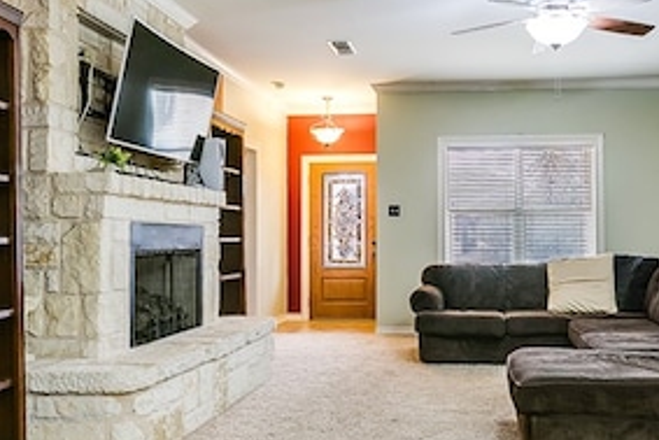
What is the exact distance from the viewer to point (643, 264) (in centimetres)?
626

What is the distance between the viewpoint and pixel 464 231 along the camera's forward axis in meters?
7.76

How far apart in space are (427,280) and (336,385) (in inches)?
71.0

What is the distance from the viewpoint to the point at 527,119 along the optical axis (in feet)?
24.9

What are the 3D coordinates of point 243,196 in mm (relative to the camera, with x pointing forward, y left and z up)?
(7961, 862, 242)

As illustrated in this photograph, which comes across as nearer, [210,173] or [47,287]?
[47,287]

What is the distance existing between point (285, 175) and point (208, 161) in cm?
315

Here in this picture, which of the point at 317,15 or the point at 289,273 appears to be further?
the point at 289,273

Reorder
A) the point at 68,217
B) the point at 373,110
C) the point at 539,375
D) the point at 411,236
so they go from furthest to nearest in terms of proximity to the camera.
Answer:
the point at 373,110 > the point at 411,236 > the point at 68,217 > the point at 539,375

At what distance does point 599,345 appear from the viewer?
4.61 meters

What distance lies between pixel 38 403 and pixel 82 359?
0.30m

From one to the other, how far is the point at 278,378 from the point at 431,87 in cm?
360

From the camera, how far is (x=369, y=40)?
20.0 ft

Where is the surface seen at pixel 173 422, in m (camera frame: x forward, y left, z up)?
(3.87, 0.76, -1.01)

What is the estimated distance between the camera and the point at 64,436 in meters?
3.53

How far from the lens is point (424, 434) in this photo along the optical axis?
3.86 m

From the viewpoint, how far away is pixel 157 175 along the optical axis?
4.90 metres

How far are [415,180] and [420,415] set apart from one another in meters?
3.87

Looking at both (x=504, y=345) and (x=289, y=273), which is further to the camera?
(x=289, y=273)

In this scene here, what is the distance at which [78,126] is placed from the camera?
4240 mm

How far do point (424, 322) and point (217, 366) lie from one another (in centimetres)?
211

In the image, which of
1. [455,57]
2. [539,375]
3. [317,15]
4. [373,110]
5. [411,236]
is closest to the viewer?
[539,375]

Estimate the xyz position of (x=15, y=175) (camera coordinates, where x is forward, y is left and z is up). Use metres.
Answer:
(3.43, 1.34, 0.19)
